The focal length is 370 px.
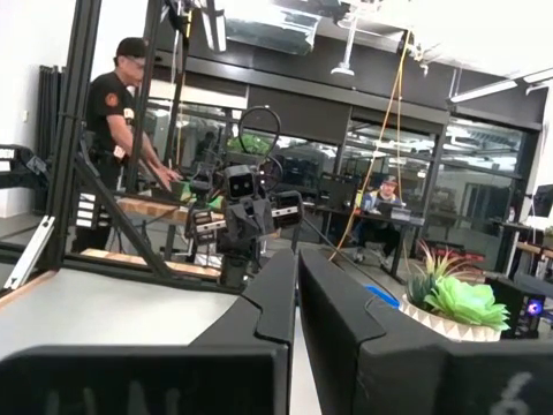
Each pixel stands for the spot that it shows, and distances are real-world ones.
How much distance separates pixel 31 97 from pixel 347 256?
3.45m

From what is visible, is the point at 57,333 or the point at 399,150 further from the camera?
the point at 399,150

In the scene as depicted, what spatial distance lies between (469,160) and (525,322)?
2.35 metres

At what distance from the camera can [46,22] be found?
126.30 inches

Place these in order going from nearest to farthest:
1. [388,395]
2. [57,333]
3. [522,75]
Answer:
[388,395], [57,333], [522,75]

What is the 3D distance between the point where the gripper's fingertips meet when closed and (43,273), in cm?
72.8

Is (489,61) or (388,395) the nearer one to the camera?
(388,395)

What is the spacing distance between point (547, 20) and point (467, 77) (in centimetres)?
108.9

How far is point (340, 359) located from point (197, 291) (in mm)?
709

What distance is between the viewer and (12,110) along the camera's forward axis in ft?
10.13

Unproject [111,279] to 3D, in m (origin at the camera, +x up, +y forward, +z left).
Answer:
(-0.139, 0.718, 0.320)

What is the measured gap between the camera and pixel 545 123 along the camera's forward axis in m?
4.75

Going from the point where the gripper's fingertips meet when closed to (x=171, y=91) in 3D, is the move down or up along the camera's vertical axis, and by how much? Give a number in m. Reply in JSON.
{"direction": "up", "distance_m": 1.161}

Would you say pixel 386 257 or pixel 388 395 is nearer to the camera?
pixel 388 395

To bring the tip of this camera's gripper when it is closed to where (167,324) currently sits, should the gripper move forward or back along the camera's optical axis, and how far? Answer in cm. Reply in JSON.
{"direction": "forward", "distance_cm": 47.3}

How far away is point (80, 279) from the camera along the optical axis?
690 mm

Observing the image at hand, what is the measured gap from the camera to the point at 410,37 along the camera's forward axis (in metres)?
4.30

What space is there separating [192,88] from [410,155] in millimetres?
2718

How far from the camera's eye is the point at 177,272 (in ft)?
2.58

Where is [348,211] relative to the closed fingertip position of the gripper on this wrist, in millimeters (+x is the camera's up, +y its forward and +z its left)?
(-24, 3942, -758)

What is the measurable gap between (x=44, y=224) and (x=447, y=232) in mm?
4740

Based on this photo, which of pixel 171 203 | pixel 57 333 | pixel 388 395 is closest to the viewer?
pixel 388 395

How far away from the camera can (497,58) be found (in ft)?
14.18

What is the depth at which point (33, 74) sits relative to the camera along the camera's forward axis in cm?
318.2

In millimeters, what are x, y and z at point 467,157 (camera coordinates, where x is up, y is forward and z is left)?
(620, 4683, -2354)

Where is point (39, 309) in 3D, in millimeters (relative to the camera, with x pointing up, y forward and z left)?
(-152, 548, 352)

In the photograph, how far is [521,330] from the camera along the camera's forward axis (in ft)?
9.51
